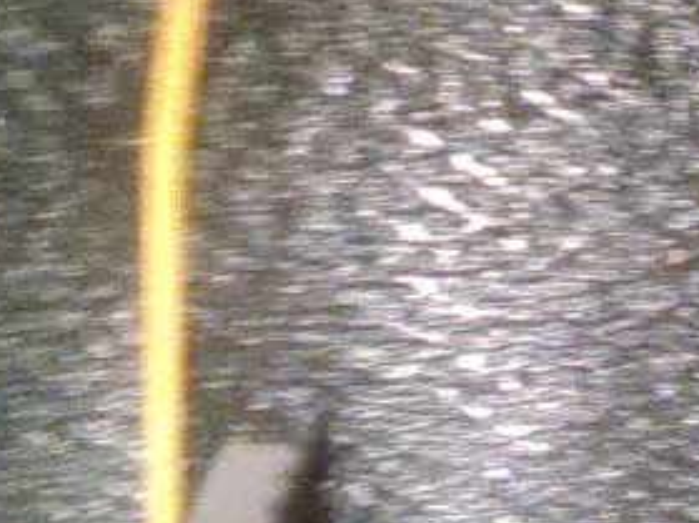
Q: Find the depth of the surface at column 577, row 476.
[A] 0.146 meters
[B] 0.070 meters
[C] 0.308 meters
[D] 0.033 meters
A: C
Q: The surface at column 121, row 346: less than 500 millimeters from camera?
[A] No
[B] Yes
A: B
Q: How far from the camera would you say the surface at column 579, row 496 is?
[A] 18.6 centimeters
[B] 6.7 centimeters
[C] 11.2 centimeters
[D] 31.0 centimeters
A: D
